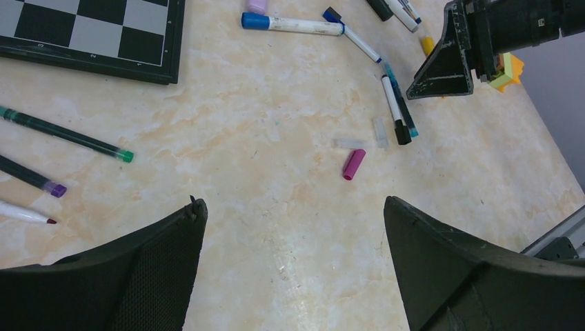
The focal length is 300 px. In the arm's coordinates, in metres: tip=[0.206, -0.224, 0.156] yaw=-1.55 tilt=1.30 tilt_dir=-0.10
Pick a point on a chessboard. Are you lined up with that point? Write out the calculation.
Chessboard: at (108, 37)
Going straight down, the gripper lands at: (234, 244)
Gap right in the picture: about -0.134 m
Gap up in the picture: about 0.168 m
Picture right, in the arm's axes = (cos(yaw), sin(yaw)) = (cos(-1.55), sin(-1.55)) = (0.021, -1.000)
Picture up, in the arm's axes = (-sin(yaw), cos(yaw)) = (1.000, 0.021)
Move = gap right * picture right + gap up * picture up = -0.134 * (0.021, -1.000) + 0.168 * (1.000, 0.021) = (0.165, 0.138) m
Target = tip + move = (0.206, -0.224) + (0.165, 0.138) = (0.371, -0.086) m
Distance to move = sqrt(0.165^2 + 0.138^2) = 0.215 m
Lined up (within 0.02 m)? 0.215 >= 0.02, so no
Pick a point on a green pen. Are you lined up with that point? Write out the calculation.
Green pen: at (65, 134)
Going straight down, the gripper lands at: (234, 244)
Gap right in the picture: about -0.145 m
Gap up in the picture: about 0.076 m
Picture right, in the arm's axes = (cos(yaw), sin(yaw)) = (cos(-1.55), sin(-1.55)) = (0.021, -1.000)
Picture up, in the arm's axes = (-sin(yaw), cos(yaw)) = (1.000, 0.021)
Move = gap right * picture right + gap up * picture up = -0.145 * (0.021, -1.000) + 0.076 * (1.000, 0.021) = (0.073, 0.147) m
Target = tip + move = (0.206, -0.224) + (0.073, 0.147) = (0.279, -0.077) m
Distance to move = sqrt(0.073^2 + 0.147^2) = 0.164 m
Lined up (within 0.02 m)? 0.164 >= 0.02, so no
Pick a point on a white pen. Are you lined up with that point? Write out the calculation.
White pen: at (33, 217)
Going straight down, the gripper lands at: (234, 244)
Gap right in the picture: about -0.149 m
Gap up in the picture: about 0.008 m
Picture right, in the arm's axes = (cos(yaw), sin(yaw)) = (cos(-1.55), sin(-1.55)) = (0.021, -1.000)
Picture up, in the arm's axes = (-sin(yaw), cos(yaw)) = (1.000, 0.021)
Move = gap right * picture right + gap up * picture up = -0.149 * (0.021, -1.000) + 0.008 * (1.000, 0.021) = (0.005, 0.149) m
Target = tip + move = (0.206, -0.224) + (0.005, 0.149) = (0.211, -0.075) m
Distance to move = sqrt(0.005^2 + 0.149^2) = 0.149 m
Lined up (within 0.02 m)? 0.149 >= 0.02, so no
